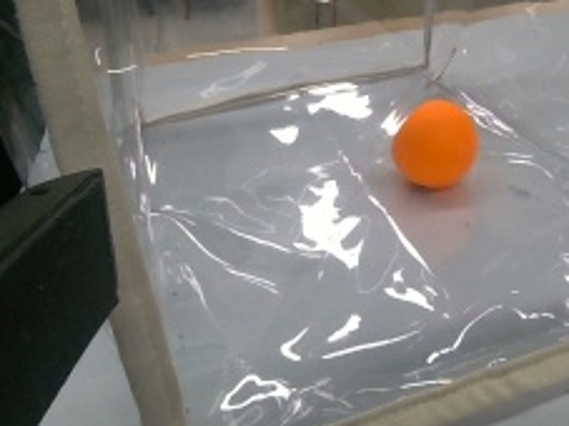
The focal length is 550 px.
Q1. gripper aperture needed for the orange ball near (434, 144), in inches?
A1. 1.6 in

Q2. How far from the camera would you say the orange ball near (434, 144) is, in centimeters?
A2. 24.5 cm

